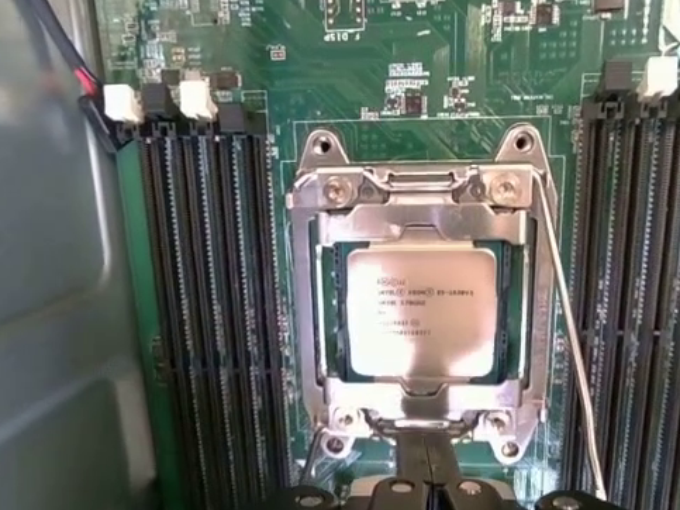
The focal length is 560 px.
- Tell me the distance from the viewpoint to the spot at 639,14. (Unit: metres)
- It's 0.141 metres away.
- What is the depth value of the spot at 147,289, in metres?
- That's 0.177 metres.
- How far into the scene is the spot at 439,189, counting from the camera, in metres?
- 0.152 metres from the camera.
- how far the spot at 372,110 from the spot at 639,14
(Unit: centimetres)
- ~7.4 centimetres
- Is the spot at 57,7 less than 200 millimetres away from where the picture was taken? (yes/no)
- Yes
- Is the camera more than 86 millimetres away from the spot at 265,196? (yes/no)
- Yes
